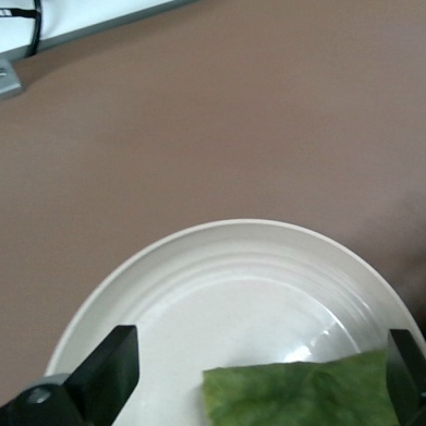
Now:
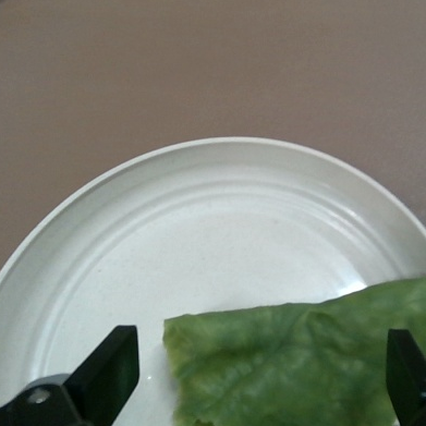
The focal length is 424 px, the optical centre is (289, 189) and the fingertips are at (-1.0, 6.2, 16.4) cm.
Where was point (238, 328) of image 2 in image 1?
[259, 381]
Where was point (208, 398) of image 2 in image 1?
out of view
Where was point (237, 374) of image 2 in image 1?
[257, 418]
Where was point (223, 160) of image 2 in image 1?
[248, 236]
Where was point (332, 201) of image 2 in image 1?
[334, 276]
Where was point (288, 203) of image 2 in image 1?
[298, 274]
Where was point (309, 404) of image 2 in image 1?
out of view
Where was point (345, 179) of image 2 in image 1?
[346, 260]
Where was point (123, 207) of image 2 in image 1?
[164, 270]
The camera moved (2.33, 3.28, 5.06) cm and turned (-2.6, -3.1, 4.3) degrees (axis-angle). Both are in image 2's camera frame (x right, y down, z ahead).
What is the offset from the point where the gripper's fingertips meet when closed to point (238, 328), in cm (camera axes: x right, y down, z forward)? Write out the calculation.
In image 1: (259, 381)
Lens distortion: small
With the camera's turn undone = (259, 381) rotated by (2.6, 3.1, -4.3) degrees = (296, 359)
Parallax in x = 296 - 238 = 58 px
Pixels from centre = 296 - 289 = 7 px
Depth = (focal length * move right - pixels from centre * move ahead) / parallax = (424 * 2.33 - 7 * 5.06) / 58 = (987.92 - 35.42) / 58 = 952.5 / 58 = 16.4 cm
Right of the camera = (x - centre x) * depth / focal length = (238 - 289) * 16.4 / 424 = -2.0 cm
Down from the camera = (y - centre y) * depth / focal length = (328 - 189) * 16.4 / 424 = 5.4 cm
From the fingertips = (right, down, depth) - fingertips = (-2.0, 5.4, 16.4) - (-1.0, 6.2, 16.4) = (-1.0, -0.8, 0.0) cm
Would closing now pinch that exact spot? yes
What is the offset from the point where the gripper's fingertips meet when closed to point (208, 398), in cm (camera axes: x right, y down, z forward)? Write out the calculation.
In image 1: out of view, so can't triangulate
Depth by eye: about 15.5 cm
Right of the camera = (x - centre x) * depth / focal length = (208 - 289) * 15.5 / 424 = -3.0 cm
Down from the camera = (y - centre y) * depth / focal length = (398 - 189) * 15.5 / 424 = 7.6 cm
From the fingertips = (right, down, depth) - fingertips = (-3.0, 7.6, 15.5) - (-1.0, 6.2, 16.4) = (-2.0, 1.4, -0.9) cm
Would closing now pinch that exact spot? maybe
